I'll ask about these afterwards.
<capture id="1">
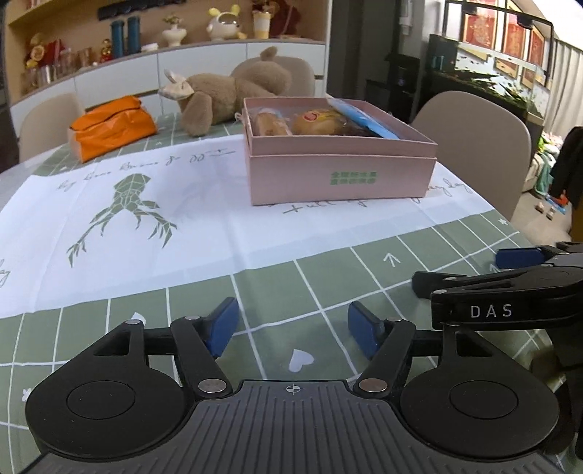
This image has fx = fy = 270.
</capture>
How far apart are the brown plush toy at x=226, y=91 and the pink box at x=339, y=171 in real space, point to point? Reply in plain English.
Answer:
The distance is about 30.4 centimeters.
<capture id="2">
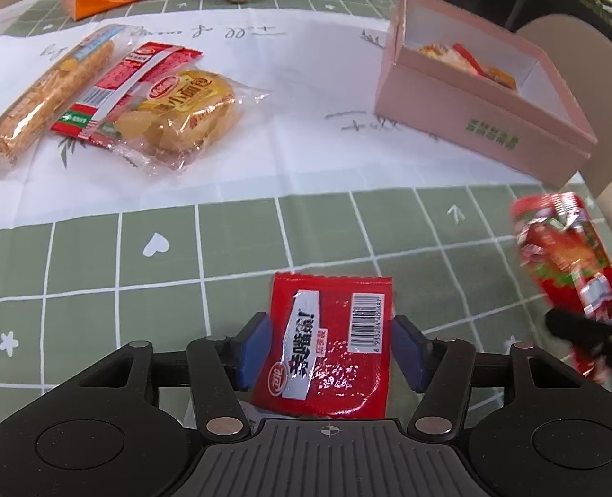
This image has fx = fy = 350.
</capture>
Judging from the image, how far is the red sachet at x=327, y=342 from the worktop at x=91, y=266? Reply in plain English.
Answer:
I get 13.2 centimeters.
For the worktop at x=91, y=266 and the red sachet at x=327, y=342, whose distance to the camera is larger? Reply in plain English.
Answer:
The farther one is the worktop.
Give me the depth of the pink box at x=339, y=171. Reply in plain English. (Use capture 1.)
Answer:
The pink box at x=339, y=171 sits about 24.8 centimeters away.
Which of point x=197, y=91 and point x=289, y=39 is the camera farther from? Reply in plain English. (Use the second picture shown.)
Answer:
Point x=289, y=39 is the farther one.
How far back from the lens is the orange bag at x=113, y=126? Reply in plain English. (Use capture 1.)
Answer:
Looks like 36.4 centimeters.
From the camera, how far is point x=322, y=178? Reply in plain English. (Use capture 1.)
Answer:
I'd say 25.0 centimeters.
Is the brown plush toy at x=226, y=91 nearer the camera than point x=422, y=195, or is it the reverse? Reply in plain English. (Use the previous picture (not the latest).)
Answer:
I'd say point x=422, y=195.
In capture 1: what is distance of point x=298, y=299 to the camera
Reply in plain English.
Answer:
The depth is 17.5 centimeters.
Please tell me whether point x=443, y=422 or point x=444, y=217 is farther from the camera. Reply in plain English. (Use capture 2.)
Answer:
point x=444, y=217
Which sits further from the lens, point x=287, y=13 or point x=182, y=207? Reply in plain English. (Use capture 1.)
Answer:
The more distant is point x=287, y=13.
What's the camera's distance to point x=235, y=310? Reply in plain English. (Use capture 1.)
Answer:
The camera is 13.1 centimeters from point x=235, y=310.
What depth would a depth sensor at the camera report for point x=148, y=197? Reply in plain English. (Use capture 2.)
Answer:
Point x=148, y=197 sits about 19.6 centimeters away.
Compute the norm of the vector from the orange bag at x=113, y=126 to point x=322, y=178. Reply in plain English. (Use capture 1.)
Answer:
Just about 37.8 centimeters.
